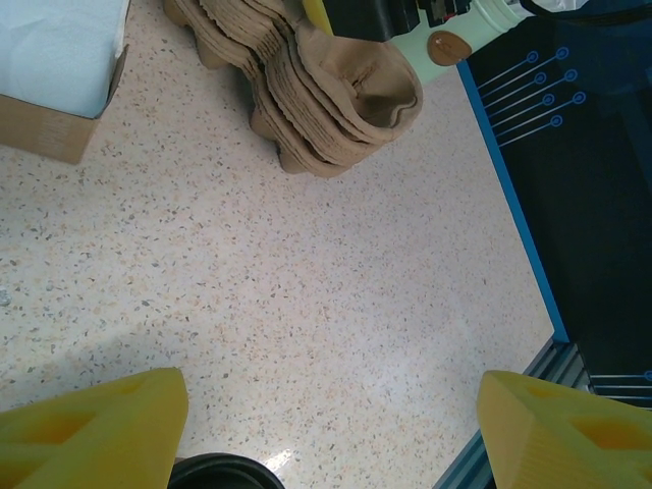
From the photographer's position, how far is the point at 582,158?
0.614 m

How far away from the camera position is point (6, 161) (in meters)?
0.226

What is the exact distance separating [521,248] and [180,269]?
1.794ft

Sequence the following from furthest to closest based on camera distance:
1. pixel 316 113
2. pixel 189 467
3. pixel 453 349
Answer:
pixel 453 349 > pixel 316 113 > pixel 189 467

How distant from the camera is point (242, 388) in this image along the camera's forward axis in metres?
0.282

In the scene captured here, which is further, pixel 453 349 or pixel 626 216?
pixel 626 216

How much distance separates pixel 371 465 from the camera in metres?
0.336

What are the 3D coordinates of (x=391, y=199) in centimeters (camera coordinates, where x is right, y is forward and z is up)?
(7.4, 44.8, 5.1)

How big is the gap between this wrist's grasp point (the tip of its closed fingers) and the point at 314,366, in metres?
0.242

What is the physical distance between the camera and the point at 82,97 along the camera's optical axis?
8.46 inches

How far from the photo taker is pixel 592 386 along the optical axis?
2.205 feet

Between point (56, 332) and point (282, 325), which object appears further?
point (282, 325)

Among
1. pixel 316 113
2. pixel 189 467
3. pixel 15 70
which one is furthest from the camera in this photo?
pixel 316 113

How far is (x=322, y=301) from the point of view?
34.8cm

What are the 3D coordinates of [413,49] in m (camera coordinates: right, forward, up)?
(0.099, 0.449, 0.222)

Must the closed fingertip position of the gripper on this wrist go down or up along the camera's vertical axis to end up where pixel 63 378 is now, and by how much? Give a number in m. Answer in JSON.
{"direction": "down", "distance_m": 0.040}

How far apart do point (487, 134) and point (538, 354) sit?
366 mm

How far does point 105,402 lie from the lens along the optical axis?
0.236 feet

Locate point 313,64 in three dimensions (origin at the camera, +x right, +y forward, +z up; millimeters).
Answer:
(-8, 260, 118)

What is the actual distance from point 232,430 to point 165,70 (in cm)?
27.2

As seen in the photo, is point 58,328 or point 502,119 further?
point 502,119

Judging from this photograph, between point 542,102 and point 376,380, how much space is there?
54.0cm

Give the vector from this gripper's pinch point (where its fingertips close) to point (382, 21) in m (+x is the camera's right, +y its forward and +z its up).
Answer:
(0.030, 0.124, 0.157)

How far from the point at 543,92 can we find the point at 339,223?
0.474 metres

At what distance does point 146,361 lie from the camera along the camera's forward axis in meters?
0.247

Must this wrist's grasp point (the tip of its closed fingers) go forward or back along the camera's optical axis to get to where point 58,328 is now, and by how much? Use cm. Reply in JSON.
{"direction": "forward", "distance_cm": 12.9}

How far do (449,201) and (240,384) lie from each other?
1.212 feet
